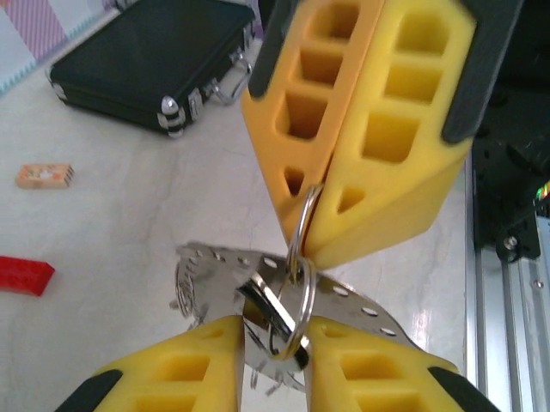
Laying a cloth over one half of the frame, left or right, which half leaves the small tan block seen at x=45, y=176 uncovered?
right
Measuring horizontal pixel position from the image's left edge, is the small silver key seen at x=259, y=300 nearer to that edge than the small tan block seen at x=45, y=176?
no
Suppose a lens blur is added that grows stronger with distance from the camera. Which of the small tan block seen at x=45, y=176 or the small silver key seen at x=259, y=300 would be less blurred?
the small silver key
Scanning the picture right to left like Arabic text, which would you reach first, the small silver key seen at x=259, y=300 or the red block seen at x=25, y=276?
the small silver key
If the robot collected items in top-down order as shown in the photo, which of the red block seen at x=25, y=276 or the small tan block seen at x=45, y=176 would be collected later?
the red block
A scanner reads this picture one horizontal line at a time, beginning with the top line. Which of the small silver key seen at x=259, y=300 or the small tan block seen at x=45, y=176 does it reach first?
the small tan block
